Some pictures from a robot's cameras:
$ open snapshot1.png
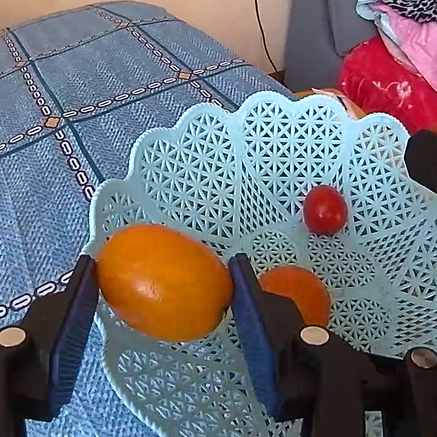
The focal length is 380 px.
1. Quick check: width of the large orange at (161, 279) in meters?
0.043
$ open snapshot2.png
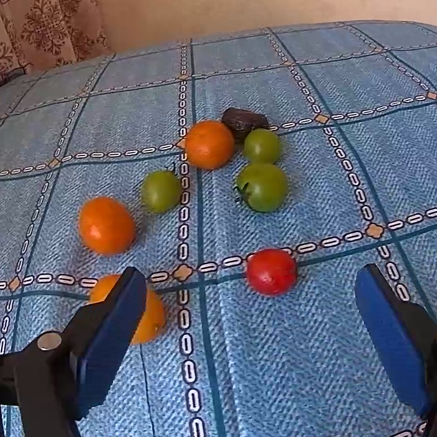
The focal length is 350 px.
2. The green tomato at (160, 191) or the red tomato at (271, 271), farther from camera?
green tomato
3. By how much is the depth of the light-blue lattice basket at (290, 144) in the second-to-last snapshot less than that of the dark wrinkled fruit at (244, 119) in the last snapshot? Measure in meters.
0.049
